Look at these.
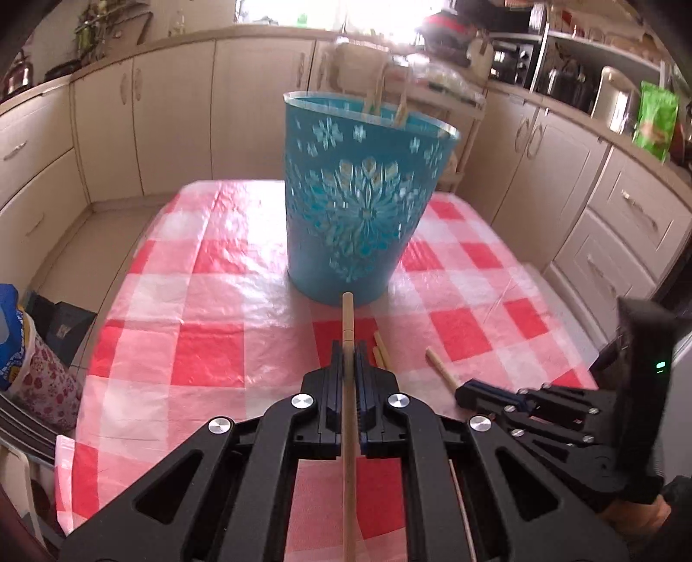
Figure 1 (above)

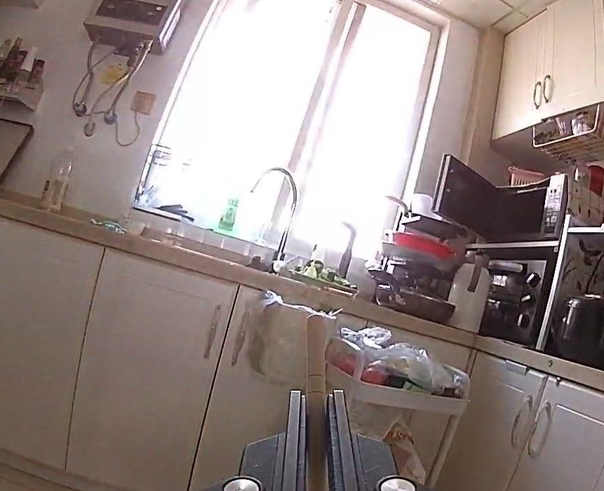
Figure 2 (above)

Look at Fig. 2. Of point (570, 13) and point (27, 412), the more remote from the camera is point (570, 13).
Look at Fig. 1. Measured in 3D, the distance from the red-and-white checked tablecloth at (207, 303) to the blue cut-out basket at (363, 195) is 15.5 cm.
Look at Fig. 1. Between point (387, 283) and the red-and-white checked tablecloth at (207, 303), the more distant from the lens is point (387, 283).
